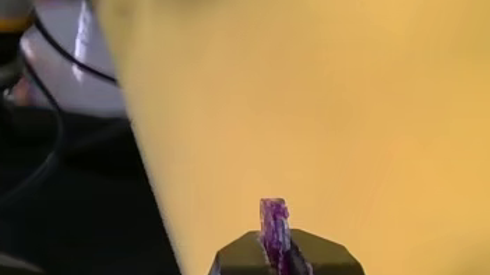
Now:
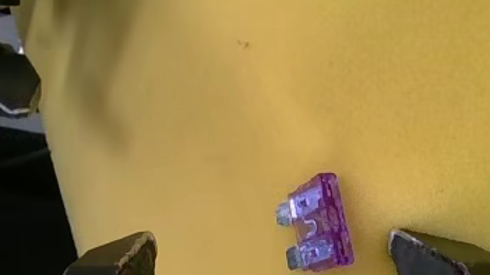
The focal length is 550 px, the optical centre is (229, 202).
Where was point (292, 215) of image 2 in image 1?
moved
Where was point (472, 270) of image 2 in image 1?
on the gripper
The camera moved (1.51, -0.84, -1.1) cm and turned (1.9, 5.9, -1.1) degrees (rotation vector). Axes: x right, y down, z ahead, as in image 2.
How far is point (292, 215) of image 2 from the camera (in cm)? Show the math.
In image 1: it moved, so can't triangulate
Estimated depth ~ 11.9 cm
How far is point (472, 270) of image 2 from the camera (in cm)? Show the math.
In image 1: it moves with the camera, so can't triangulate
Estimated depth ~ 7.8 cm
